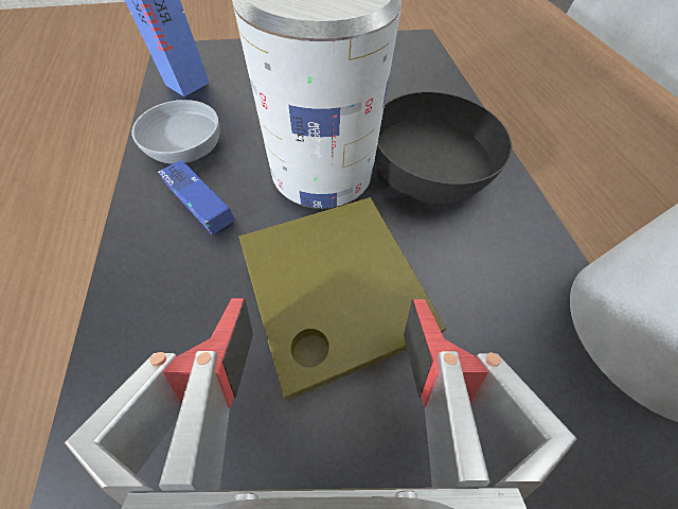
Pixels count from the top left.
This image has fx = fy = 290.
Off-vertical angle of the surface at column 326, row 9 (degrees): 90
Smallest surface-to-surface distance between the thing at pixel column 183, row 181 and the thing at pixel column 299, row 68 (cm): 3.6
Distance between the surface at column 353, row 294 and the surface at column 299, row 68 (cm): 10.6
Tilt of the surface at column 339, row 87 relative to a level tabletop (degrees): 90
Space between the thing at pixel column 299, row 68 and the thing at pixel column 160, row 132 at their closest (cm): 4.8
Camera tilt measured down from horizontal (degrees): 60
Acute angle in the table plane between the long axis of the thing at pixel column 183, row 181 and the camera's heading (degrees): 48
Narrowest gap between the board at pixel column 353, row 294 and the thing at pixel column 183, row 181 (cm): 2.5
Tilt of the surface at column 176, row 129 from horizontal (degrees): 0
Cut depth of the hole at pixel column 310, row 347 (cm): 1.3
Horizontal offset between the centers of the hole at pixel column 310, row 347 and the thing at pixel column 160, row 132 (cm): 19.9
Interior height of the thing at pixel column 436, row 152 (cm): 2.1
